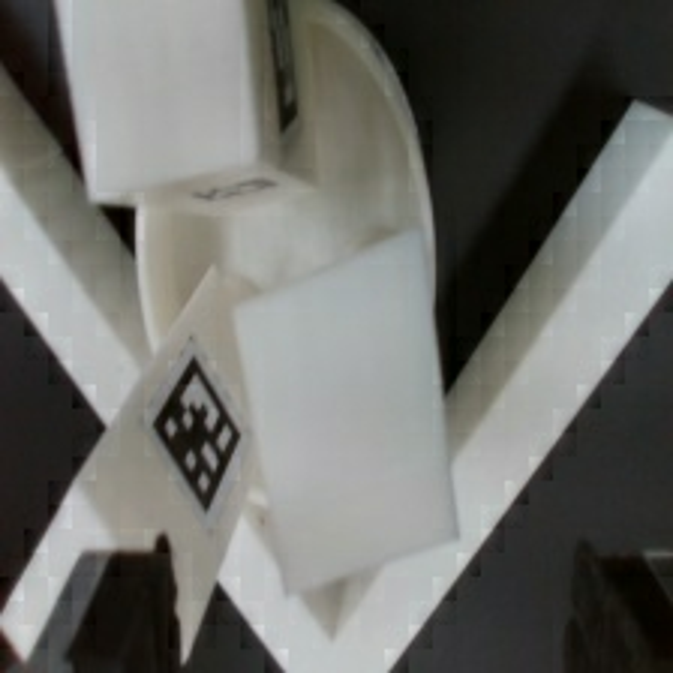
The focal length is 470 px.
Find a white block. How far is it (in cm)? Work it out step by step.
Position in the image: (341, 362)
Edge pixels: (256, 427), (440, 397)
Size in the image = √((440 − 256)² + (427 − 397)²) = 186 px
Actual size ≈ 3.4 cm
Depth = focal length × actual size ÷ size in the image = 470 × 3.4 ÷ 186 = 8.6 cm
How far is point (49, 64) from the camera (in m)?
0.185
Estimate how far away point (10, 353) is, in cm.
21.4
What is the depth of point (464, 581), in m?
0.211
